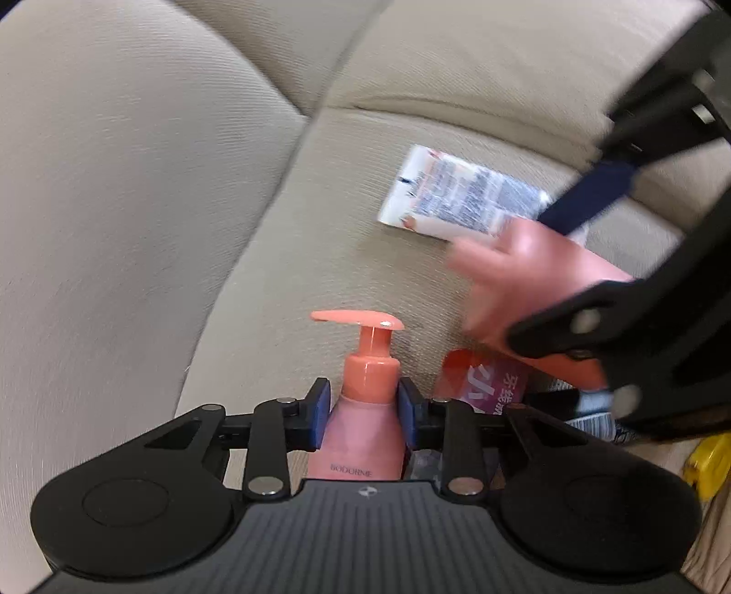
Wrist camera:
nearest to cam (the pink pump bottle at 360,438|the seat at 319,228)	The pink pump bottle.
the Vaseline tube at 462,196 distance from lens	0.188 metres.
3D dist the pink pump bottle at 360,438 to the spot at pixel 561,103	0.280 metres.
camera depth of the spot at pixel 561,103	0.205 metres.
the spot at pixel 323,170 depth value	0.245 metres.
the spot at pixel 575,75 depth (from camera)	0.205 metres.
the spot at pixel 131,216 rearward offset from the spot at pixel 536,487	0.126 metres.
